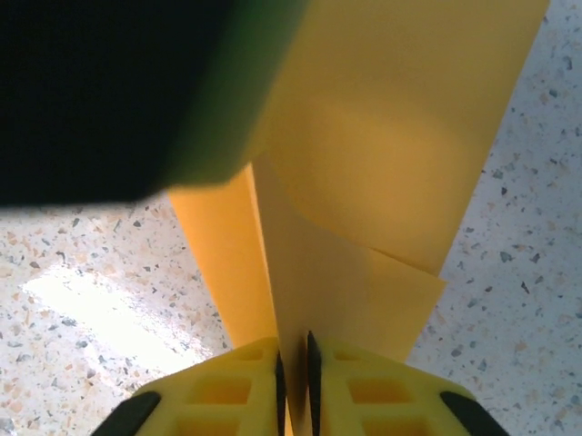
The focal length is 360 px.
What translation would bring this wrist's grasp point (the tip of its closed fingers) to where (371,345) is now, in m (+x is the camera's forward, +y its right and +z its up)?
(0.018, 0.023, -0.004)

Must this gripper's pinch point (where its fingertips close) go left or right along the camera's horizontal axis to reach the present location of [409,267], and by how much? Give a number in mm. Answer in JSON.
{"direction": "right", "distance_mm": 36}

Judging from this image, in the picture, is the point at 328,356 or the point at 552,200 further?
the point at 552,200

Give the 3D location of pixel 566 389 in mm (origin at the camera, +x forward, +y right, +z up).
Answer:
(116, 90, -55)

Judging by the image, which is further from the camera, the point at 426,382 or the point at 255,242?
the point at 255,242

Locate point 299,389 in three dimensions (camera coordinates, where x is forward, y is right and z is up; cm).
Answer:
(8.1, 0.2, -3.8)

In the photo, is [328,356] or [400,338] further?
[400,338]

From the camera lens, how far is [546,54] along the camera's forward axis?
11.3 centimetres

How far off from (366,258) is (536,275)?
0.057m

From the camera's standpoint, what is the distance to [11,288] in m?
0.110

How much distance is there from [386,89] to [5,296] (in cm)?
13.6

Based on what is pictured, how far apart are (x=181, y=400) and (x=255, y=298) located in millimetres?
50

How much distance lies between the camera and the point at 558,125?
11.3 cm

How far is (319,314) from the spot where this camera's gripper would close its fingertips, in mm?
17

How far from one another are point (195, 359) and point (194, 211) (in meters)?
0.047

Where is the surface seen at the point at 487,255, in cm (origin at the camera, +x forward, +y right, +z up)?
(11.4, 6.3, -1.1)

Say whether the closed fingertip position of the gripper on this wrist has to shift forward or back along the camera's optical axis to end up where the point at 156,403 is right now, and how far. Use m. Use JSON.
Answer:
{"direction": "back", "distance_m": 0.033}

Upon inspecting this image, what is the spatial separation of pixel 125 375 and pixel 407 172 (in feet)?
0.360

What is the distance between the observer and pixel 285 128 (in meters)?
0.110

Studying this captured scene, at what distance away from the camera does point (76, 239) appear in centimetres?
11.1

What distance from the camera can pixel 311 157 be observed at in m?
0.110

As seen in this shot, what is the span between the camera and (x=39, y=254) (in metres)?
0.110

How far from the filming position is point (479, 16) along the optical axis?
0.111m

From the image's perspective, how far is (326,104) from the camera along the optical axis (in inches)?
4.33

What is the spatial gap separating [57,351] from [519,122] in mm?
164
